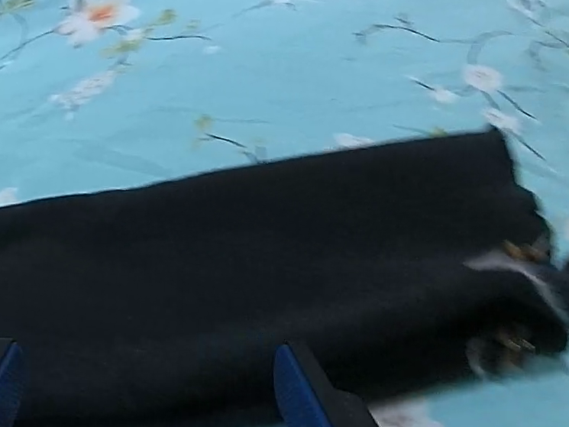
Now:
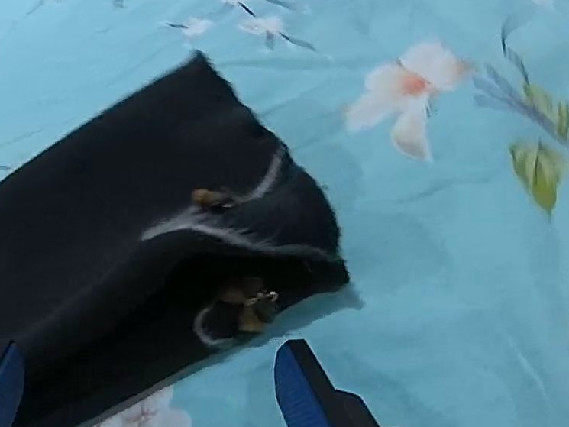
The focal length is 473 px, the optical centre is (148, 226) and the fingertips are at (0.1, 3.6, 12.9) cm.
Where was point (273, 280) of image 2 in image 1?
[535, 335]
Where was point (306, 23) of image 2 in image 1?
[536, 133]
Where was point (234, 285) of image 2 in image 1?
[505, 328]
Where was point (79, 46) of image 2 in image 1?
[322, 61]
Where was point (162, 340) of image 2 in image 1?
[435, 356]
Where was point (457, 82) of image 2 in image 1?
out of view
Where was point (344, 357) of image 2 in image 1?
[553, 409]
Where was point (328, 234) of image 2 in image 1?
out of view
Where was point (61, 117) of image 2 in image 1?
[297, 120]
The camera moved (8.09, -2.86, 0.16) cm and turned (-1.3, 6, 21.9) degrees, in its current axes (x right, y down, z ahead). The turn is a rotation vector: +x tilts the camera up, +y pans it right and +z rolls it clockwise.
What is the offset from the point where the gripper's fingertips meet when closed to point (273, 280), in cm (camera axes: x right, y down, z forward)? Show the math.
In image 1: (535, 335)
Lens distortion: too large to triangulate
Depth by eye ≈ 12.7 cm
Right of the camera ≈ 3.5 cm
Down from the camera ≈ 1.5 cm
From the fingertips = (right, down, depth) - fingertips = (3.5, 1.5, 12.7) - (0.1, 3.6, 12.9) = (3.4, -2.1, -0.2) cm
Between the fingers? no
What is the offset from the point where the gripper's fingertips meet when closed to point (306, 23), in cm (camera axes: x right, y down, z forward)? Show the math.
In image 1: (536, 133)
Lens distortion: too large to triangulate
Depth by eye ≈ 20.4 cm
Right of the camera ≈ 7.6 cm
Down from the camera ≈ -9.8 cm
From the fingertips = (right, down, depth) - fingertips = (7.6, -9.8, 20.4) - (0.1, 3.6, 12.9) = (7.5, -13.4, 7.5) cm
Between the fingers? no
